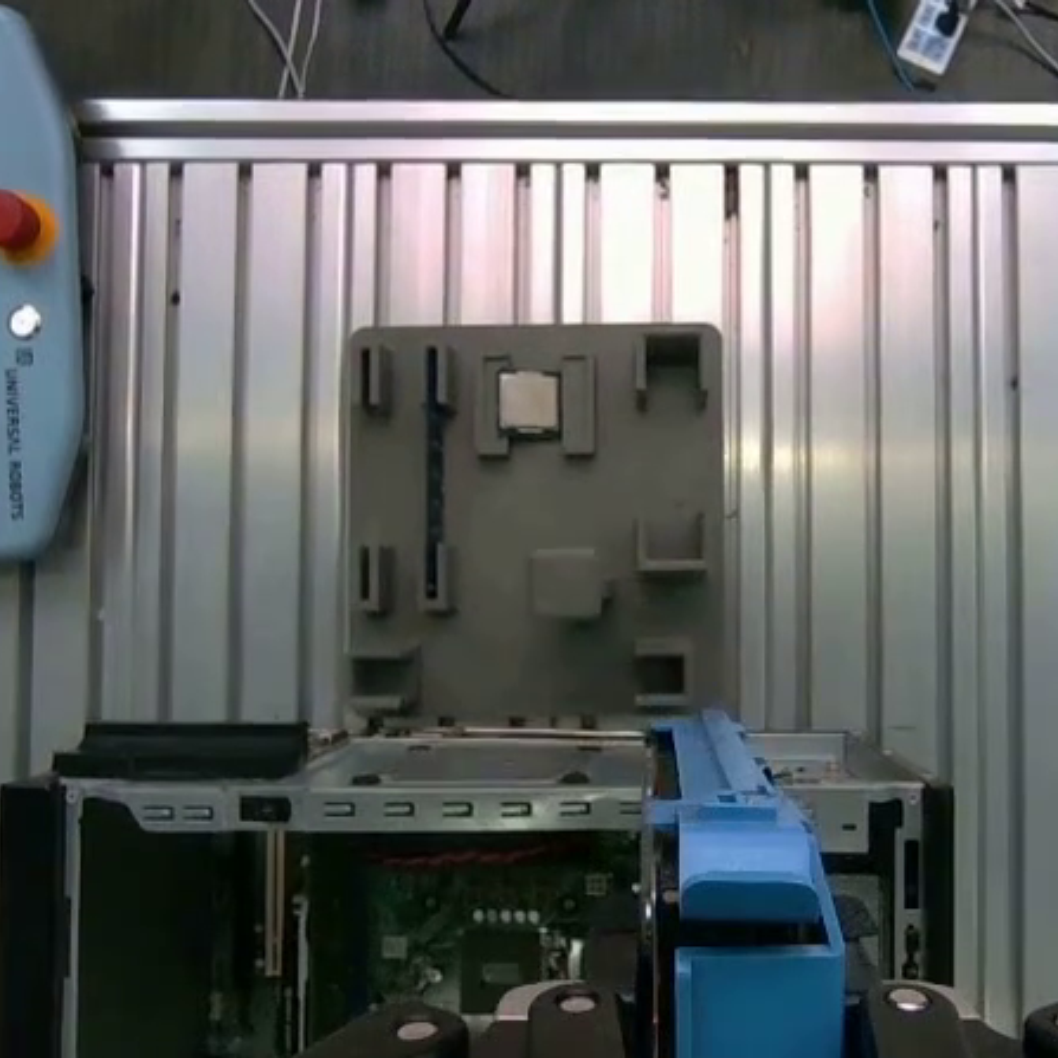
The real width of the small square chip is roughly 3.3 centimeters.
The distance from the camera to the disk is 12.3 centimeters.
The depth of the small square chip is 51.4 centimeters.
